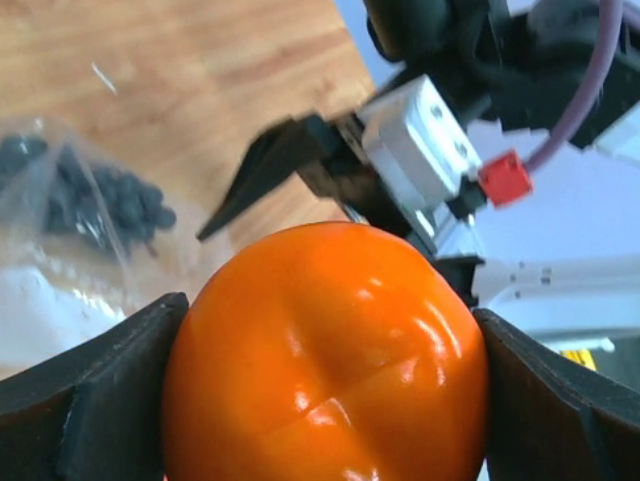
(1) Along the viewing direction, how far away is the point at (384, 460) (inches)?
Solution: Approximately 4.0in.
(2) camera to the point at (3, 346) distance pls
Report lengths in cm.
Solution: Depth: 33.1cm.
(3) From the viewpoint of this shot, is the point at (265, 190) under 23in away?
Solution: Yes
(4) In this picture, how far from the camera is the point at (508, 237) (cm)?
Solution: It's about 81.6cm away.
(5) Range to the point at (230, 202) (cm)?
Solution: Roughly 30.4cm from the viewpoint.
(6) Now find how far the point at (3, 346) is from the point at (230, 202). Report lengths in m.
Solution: About 0.178m apart.
